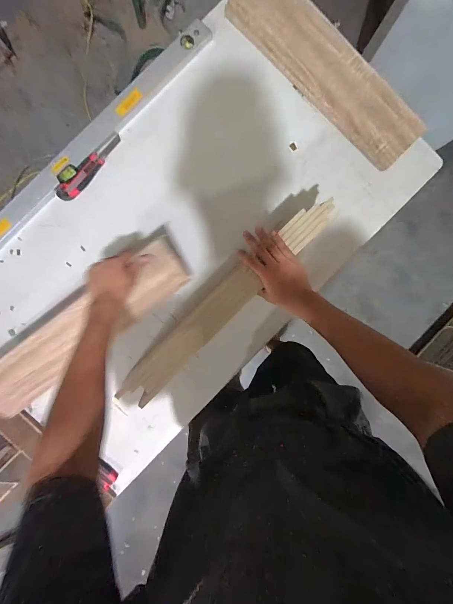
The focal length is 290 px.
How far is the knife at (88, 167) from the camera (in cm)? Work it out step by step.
Edges: (56, 196), (118, 134)
Physical size parallel to the image plane ≈ 21.6 cm
Size in pixels = √((118 − 56)² + (196 − 134)²) = 88 px
Depth = focal length × physical size ÷ size in pixels = 290 × 21.6 ÷ 88 = 71.2 cm
